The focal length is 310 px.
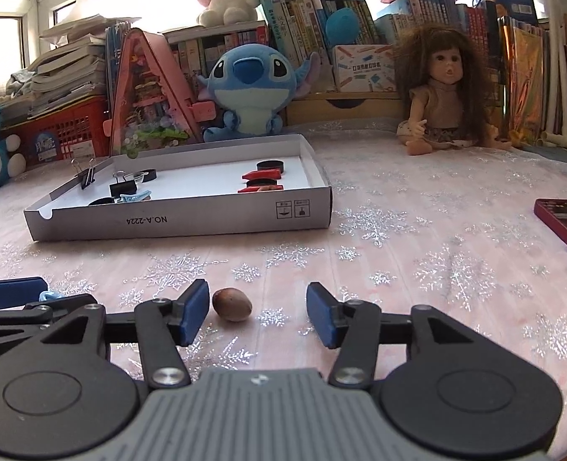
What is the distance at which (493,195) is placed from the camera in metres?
0.288

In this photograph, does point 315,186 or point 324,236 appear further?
point 315,186

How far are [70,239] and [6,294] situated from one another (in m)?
0.120

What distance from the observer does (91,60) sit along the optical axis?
1.607ft

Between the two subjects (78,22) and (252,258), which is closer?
(252,258)

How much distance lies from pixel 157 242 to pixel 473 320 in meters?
0.236

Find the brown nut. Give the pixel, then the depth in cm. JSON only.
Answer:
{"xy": [232, 304], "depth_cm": 16.0}

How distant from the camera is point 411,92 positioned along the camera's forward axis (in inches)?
19.28

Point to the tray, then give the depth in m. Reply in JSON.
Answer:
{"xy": [223, 219], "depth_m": 0.247}

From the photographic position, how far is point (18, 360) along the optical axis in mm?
47

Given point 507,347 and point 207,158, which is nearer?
point 507,347

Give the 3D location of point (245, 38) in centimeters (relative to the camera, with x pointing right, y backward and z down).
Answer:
(-7.1, -54.3, -38.8)

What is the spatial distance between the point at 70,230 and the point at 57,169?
0.435 meters

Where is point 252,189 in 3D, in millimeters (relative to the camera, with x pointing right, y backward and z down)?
(-31, -311, -42)

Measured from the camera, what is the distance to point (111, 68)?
522mm

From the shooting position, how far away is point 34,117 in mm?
516

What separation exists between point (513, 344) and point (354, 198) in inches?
8.30

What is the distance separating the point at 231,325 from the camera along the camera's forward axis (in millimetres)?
164

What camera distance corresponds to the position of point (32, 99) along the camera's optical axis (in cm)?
48.0
